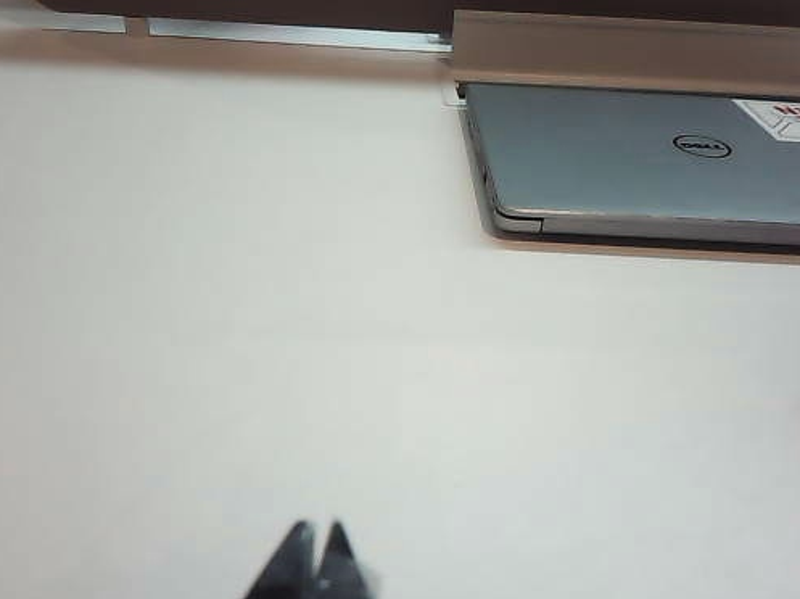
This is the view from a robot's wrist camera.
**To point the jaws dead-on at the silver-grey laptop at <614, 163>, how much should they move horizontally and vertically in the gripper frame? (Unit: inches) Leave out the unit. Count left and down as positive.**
[-6.2, 4.2]

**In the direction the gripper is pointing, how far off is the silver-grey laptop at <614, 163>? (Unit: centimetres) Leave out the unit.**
40.6

